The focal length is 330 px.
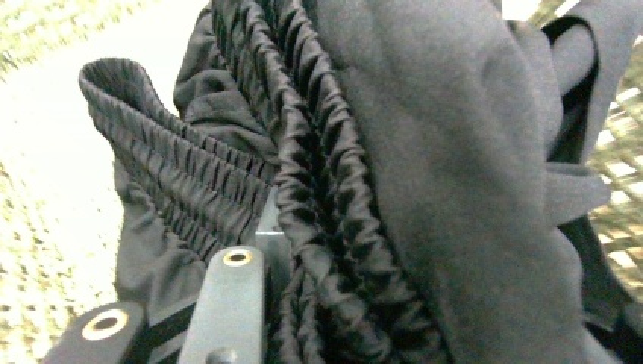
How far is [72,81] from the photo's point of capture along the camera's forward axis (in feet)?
0.797

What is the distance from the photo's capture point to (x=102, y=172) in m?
0.215

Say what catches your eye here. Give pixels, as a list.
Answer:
- garment (425,188)
